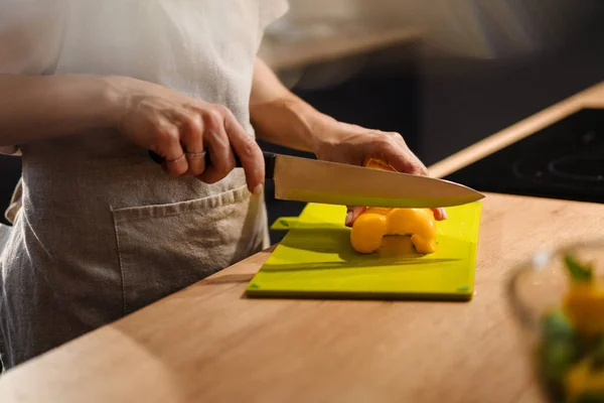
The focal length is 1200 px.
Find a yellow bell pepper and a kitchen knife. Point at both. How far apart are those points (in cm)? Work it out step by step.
Yellow bell pepper: at (393, 225), depth ≈ 119.0 cm
Kitchen knife: at (354, 184), depth ≈ 118.7 cm
Offset in the image plane ≈ 5.5 cm
Depth offset = 119.0 - 118.7 = 0.3 cm
Total distance = √(offset in the image plane² + depth offset²) = √(5.5² + 0.3²) = 5.5 cm
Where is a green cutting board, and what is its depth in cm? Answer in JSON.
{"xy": [368, 274], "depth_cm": 112.6}
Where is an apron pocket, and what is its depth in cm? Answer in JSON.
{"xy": [184, 243], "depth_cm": 126.2}
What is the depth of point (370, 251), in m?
1.182
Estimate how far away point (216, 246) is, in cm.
128.9
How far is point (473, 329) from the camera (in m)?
1.018
